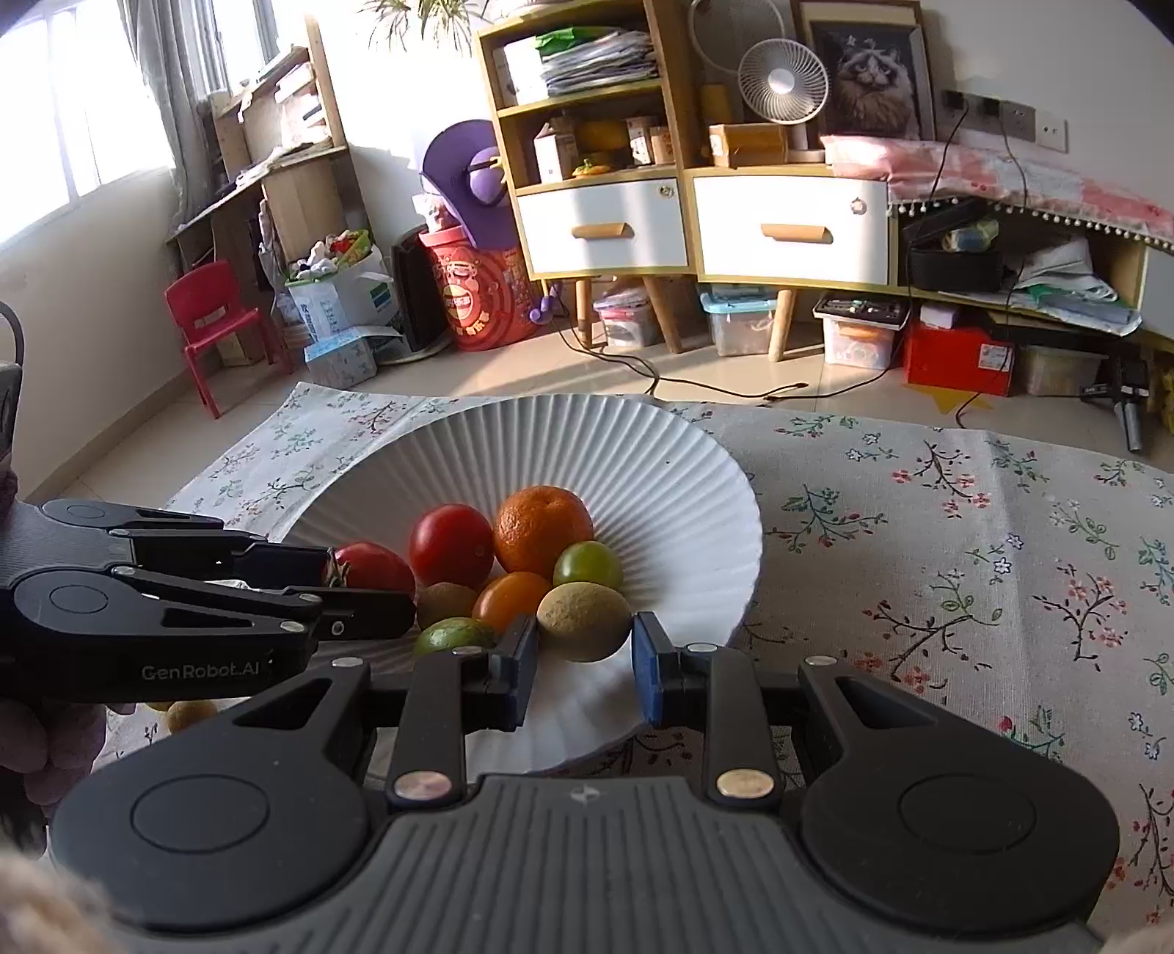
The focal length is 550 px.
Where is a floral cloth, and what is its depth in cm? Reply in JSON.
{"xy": [1000, 577], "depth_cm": 17.6}
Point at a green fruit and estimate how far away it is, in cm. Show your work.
Position in the image: (588, 561)
Edges: (557, 562), (622, 566)
Span in pixels = sqrt((622 - 557)^2 + (566 - 562)^2) = 65 px
Actual span ≈ 2.3 cm
Depth = focal length * actual span / span in pixels = 550 * 2.3 / 65 = 19.5 cm
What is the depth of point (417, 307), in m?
1.315
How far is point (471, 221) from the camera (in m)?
1.124
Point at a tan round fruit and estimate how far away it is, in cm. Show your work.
Position in the image: (585, 621)
Edges: (584, 582), (584, 661)
Span in pixels = 661 - 582 = 79 px
Actual span ≈ 2.0 cm
Depth = focal length * actual span / span in pixels = 550 * 2.0 / 79 = 13.9 cm
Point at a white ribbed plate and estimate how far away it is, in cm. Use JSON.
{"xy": [670, 501], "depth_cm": 22.2}
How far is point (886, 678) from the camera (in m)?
0.161
